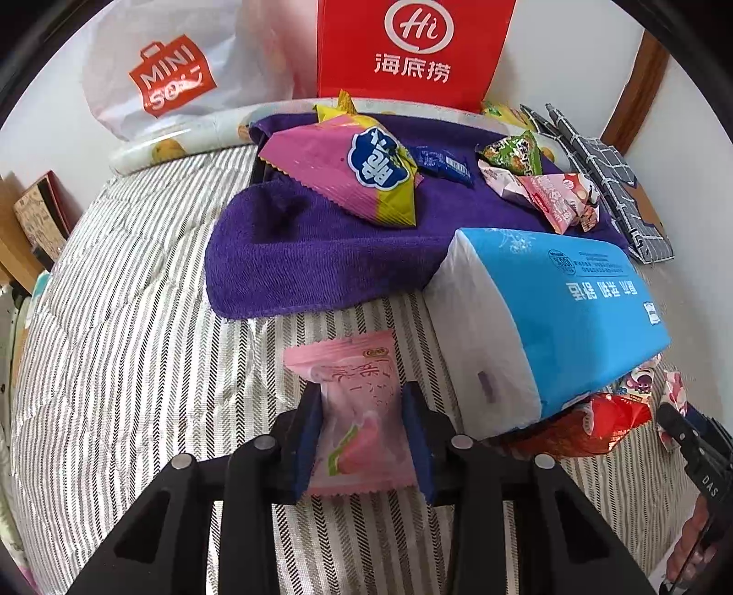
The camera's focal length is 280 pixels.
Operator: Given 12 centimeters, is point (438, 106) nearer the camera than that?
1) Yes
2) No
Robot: 2)
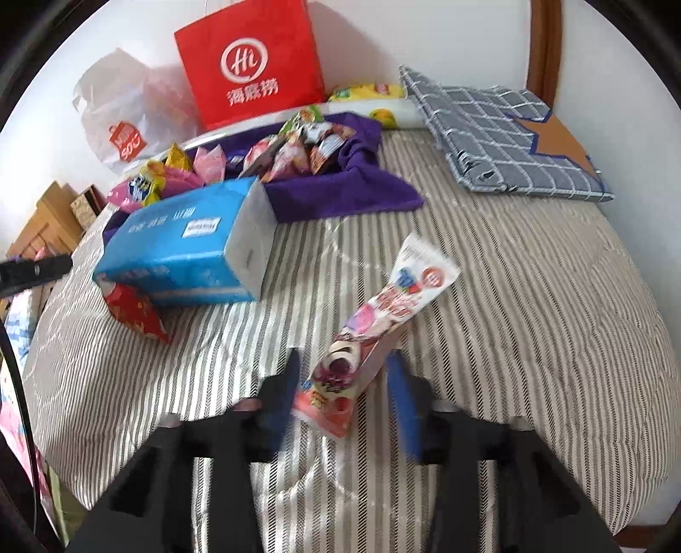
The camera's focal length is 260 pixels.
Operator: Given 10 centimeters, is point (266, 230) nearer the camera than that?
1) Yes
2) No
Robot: 2)
